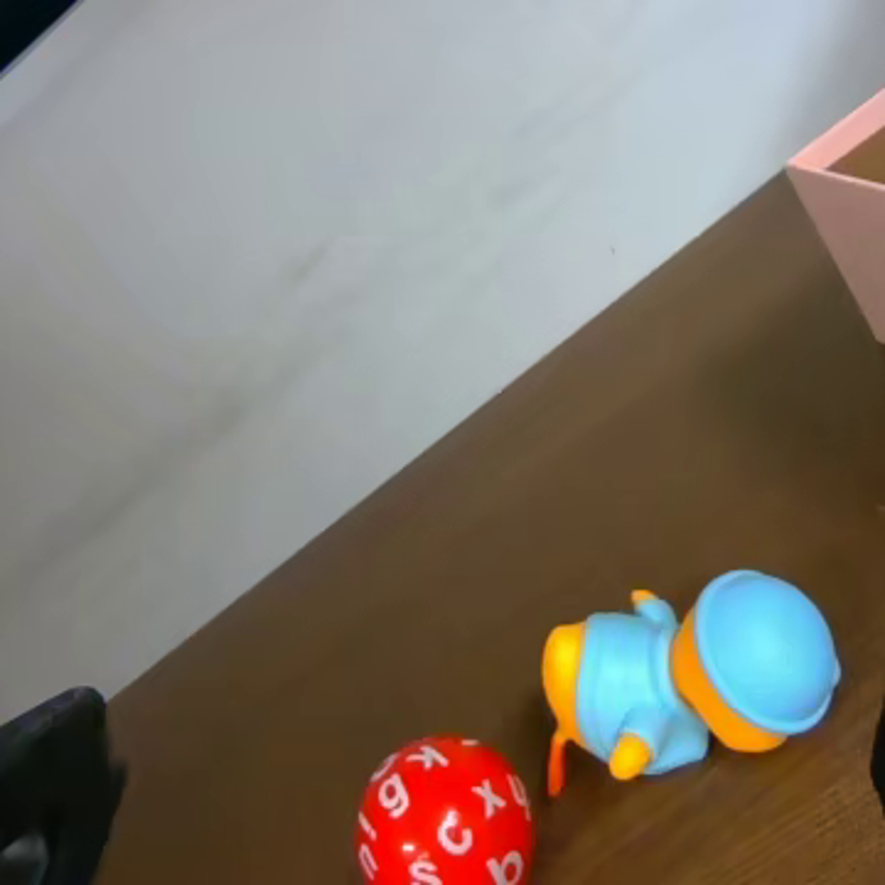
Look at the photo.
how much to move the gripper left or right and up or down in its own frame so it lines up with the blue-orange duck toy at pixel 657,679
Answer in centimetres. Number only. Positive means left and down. [-5.4, +12.2]
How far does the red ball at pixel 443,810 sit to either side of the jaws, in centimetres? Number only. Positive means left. +1.9
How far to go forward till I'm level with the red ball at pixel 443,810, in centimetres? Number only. 11.3
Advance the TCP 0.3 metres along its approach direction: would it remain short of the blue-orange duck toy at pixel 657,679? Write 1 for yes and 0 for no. 0
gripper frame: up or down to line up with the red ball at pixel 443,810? down
